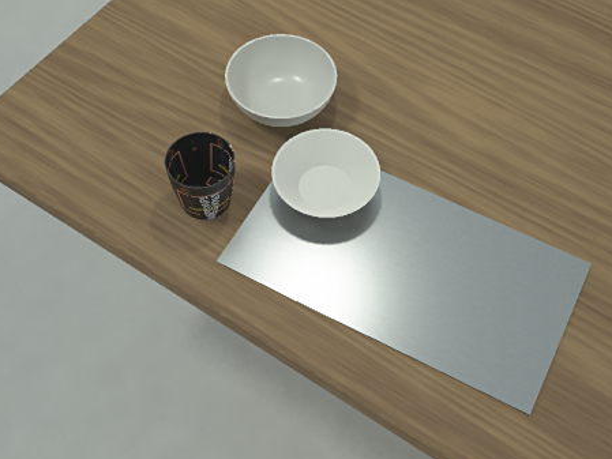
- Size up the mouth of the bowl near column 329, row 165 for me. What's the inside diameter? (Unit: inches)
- ~4.7 in
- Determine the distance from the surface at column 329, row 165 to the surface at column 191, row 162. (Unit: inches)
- ~6.4 in
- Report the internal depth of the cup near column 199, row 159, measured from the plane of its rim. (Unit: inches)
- ~2.9 in
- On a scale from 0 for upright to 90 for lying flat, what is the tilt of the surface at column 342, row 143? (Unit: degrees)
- ~41°
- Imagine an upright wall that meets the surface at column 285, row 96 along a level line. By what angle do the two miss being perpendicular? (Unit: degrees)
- ~0°
